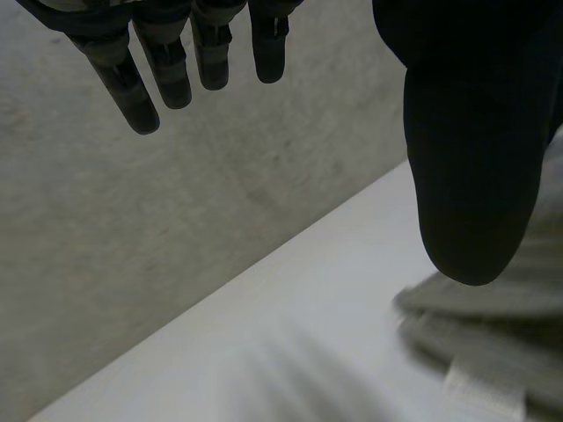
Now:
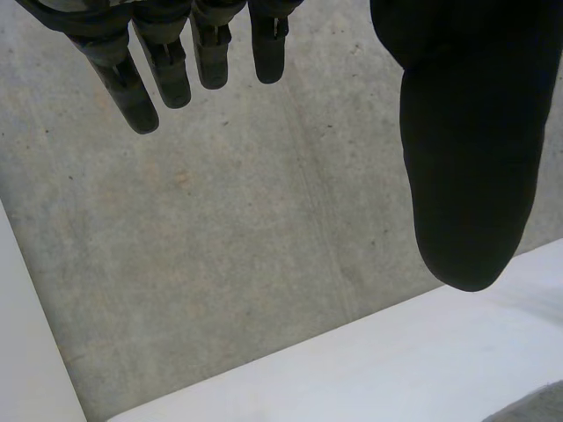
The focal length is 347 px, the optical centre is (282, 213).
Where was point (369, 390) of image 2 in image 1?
[291, 299]
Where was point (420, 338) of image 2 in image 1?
[342, 237]
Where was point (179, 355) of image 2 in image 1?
[73, 339]
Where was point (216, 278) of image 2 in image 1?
[98, 235]
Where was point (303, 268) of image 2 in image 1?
[204, 202]
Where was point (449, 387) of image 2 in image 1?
[373, 264]
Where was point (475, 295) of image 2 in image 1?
[392, 186]
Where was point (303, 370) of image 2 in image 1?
[223, 308]
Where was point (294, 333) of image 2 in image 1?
[211, 278]
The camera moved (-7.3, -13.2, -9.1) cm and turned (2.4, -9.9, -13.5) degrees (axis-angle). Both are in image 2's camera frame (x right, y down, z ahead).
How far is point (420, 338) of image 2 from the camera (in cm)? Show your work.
In image 1: (342, 237)
Lens distortion: small
Corrected for the turn = (342, 237) rotated by (-2.4, 9.9, 13.5) degrees = (397, 274)
Disparity in y = 274 - 338 = -64 px
Pixels from centre = 274 - 213 = 61 px
Depth = (focal length * move down - pixels from centre * move ahead) / disparity = (347 * (-13.2) - 61 * (-9.1)) / (-64) = (-4580.4 - (-555.1)) / (-64) = -4025.3 / (-64) = 62.9 cm
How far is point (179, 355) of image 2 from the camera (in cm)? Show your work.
In image 1: (73, 339)
Lens distortion: small
Corrected for the turn = (73, 339) rotated by (-2.4, 9.9, 13.5) degrees = (123, 302)
Disparity in x = 123 - 179 = -56 px
Pixels from centre = 123 - 282 = -159 px
Depth = (focal length * move right - pixels from centre * move ahead) / disparity = (347 * (-7.3) - (-159) * (-9.1)) / (-56) = (-2533.1 - 1446.9) / (-56) = -3980 / (-56) = 71.1 cm
